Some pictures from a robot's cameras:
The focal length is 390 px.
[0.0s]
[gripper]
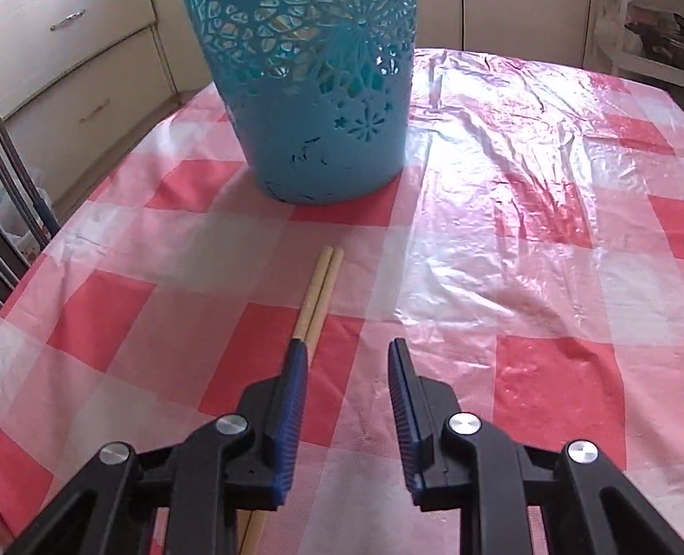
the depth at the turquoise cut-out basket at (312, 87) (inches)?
6

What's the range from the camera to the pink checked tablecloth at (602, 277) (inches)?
6

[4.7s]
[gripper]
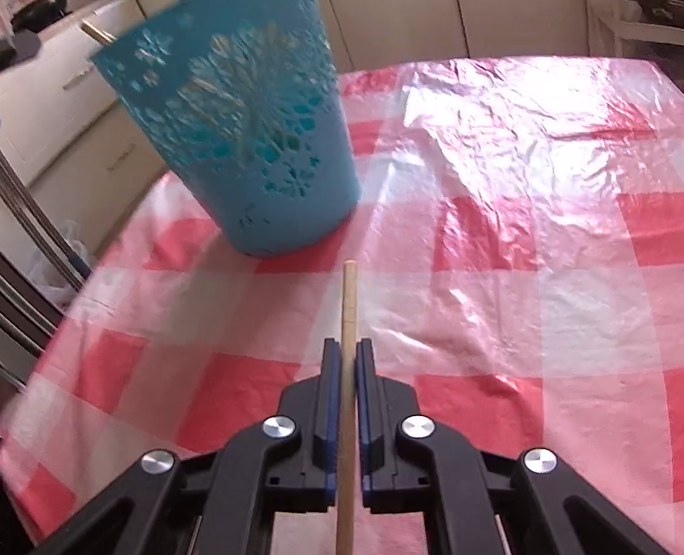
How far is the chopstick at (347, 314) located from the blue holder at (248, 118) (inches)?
4

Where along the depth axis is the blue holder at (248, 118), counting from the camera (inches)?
7

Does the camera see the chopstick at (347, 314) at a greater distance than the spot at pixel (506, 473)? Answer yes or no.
yes

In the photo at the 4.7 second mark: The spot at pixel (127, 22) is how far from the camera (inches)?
40

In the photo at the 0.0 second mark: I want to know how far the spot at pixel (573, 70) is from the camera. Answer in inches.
12

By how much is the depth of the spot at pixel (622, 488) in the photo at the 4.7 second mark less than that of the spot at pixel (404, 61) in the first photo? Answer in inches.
3

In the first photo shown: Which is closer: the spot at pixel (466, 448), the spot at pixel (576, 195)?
spot at pixel (466, 448)

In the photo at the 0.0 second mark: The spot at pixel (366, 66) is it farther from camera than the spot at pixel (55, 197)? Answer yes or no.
no

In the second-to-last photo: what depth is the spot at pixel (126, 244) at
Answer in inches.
8

